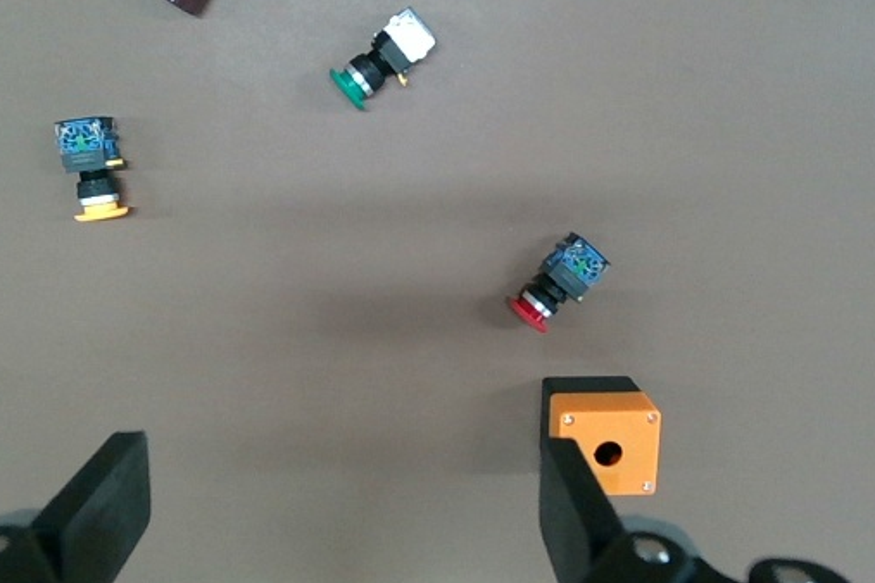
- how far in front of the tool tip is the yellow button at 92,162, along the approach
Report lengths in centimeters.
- 34.7 centimeters.
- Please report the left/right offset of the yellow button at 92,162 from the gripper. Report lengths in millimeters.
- 213 millimeters to the left.
